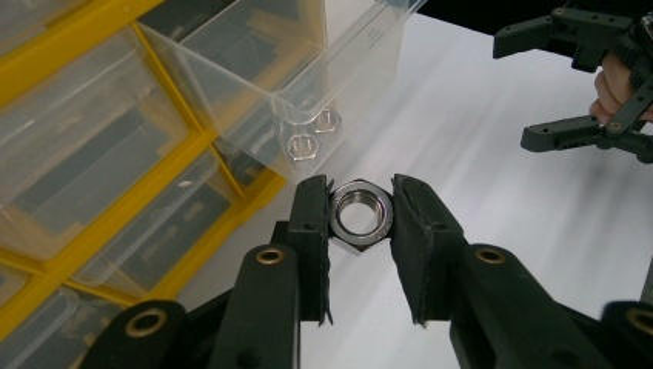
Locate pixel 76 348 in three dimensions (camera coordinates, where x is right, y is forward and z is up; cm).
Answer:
(-18.0, 23.8, -11.8)

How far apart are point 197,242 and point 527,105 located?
14.51 inches

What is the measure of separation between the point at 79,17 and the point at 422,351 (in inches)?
11.45

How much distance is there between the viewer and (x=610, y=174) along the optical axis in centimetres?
31.3

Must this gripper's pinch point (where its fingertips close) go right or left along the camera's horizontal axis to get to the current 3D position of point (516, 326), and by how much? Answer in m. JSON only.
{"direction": "right", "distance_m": 0.020}

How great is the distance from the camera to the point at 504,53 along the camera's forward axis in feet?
0.868

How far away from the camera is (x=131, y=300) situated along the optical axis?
0.253 metres

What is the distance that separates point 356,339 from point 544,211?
0.666 feet

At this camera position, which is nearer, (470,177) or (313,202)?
(313,202)

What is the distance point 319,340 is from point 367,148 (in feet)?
0.634

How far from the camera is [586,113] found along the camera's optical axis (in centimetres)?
35.2

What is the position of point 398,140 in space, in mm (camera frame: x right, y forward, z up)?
(76, 359, 47)

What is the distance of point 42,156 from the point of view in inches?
6.35

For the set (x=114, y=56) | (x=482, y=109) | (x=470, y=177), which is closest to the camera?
(x=114, y=56)

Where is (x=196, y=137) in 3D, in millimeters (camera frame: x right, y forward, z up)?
(-89, 228, 32)

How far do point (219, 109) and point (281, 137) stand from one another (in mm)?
43

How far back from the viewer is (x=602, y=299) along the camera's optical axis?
260 mm

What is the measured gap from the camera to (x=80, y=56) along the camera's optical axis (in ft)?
0.487

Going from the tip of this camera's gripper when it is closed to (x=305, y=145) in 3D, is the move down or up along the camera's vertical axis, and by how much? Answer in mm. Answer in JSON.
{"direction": "up", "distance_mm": 30}

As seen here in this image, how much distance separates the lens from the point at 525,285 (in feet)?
0.198

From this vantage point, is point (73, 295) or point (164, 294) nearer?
point (73, 295)

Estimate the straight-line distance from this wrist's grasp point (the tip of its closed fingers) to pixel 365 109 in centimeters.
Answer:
13.3

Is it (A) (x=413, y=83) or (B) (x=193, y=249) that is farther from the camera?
(A) (x=413, y=83)

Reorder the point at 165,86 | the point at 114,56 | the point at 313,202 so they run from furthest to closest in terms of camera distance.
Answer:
1. the point at 165,86
2. the point at 114,56
3. the point at 313,202

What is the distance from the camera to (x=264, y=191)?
31.7cm

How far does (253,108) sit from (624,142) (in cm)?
21.5

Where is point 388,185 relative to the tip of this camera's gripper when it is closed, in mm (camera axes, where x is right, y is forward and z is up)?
(51, 218, 7)
